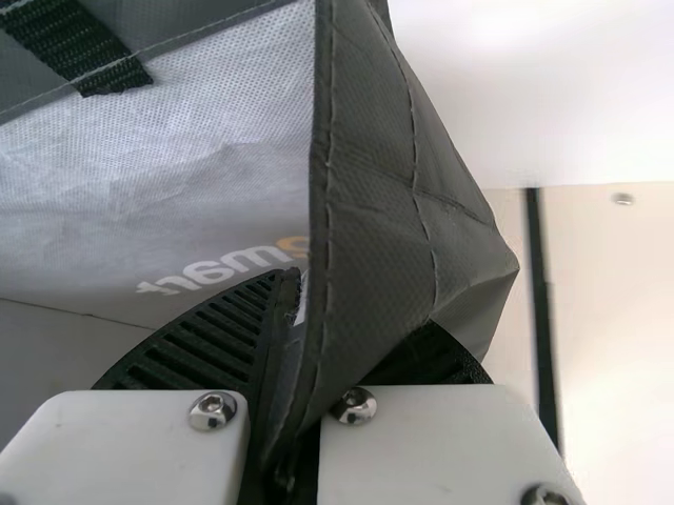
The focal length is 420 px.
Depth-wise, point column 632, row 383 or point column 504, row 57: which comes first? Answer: point column 504, row 57
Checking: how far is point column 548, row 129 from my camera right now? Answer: about 0.387 m
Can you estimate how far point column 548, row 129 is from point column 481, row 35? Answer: about 0.132 m
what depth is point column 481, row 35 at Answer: about 0.304 m
